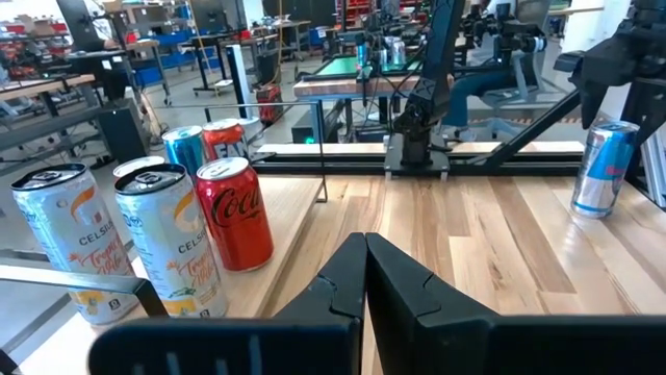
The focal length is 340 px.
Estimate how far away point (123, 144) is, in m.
3.38
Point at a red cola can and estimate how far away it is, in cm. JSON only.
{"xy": [227, 180], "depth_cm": 34.0}
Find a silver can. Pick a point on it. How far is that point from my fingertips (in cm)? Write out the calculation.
Where the fingertips would meet: at (366, 249), depth ≈ 11.0 cm
Silver can: at (611, 135), depth ≈ 43.9 cm
Forward = object depth − fingertip depth = 43.9 − 11.0 = 32.9 cm
Right of the fingertips ≈ 35.4 cm
Down from the fingertips ≈ -9.1 cm
Total distance = √(forward² + right² + down²) = √(32.9² + 35.4² + (-9.1)²) = 49.2 cm
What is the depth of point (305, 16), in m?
4.54
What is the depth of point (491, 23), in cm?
166.9
